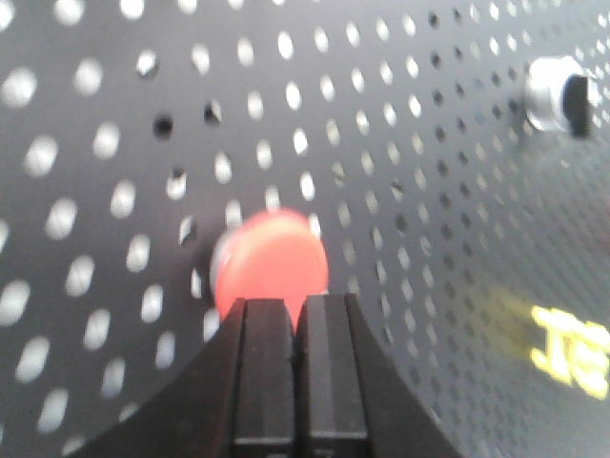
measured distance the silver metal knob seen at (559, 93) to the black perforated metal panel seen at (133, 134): 23.5 cm
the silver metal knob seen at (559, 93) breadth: 3.6 cm
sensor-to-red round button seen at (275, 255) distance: 14.4 cm
